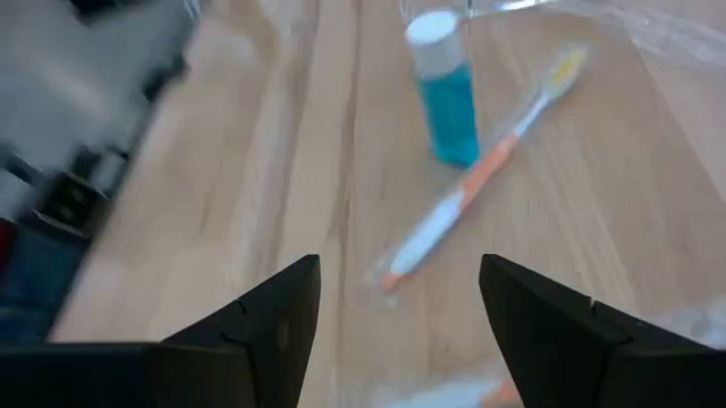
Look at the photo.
Moving straight along its axis, the tool tip reaches the level of the toothbrush at pixel x=477, y=187 after 101 millimetres.
For the fingers to line up with the toothbrush at pixel x=477, y=187, the hand should shift 52 millimetres to the right.
